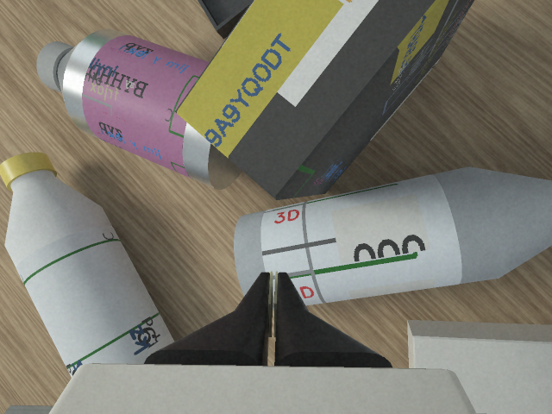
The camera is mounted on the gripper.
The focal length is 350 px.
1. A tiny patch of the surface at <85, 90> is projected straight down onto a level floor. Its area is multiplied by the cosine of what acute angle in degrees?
11 degrees
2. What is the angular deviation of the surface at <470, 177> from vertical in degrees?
33 degrees
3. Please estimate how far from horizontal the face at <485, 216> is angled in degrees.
13 degrees
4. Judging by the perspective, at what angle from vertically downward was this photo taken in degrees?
14 degrees
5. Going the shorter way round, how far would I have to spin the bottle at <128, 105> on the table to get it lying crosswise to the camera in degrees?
22 degrees
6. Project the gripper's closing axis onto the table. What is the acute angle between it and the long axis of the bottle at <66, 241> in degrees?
58 degrees
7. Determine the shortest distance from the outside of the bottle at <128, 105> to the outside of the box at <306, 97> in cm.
2 cm
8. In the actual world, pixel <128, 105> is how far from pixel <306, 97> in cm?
12 cm
